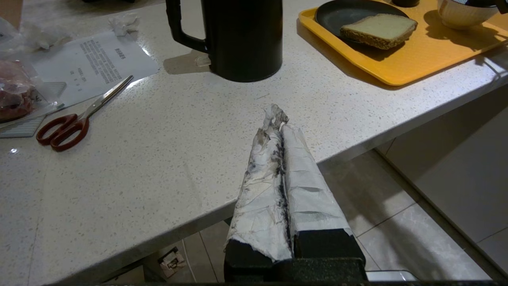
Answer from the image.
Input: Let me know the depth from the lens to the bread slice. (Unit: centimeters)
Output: 47.7
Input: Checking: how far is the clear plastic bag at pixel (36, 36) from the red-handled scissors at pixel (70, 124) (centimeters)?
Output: 26.1
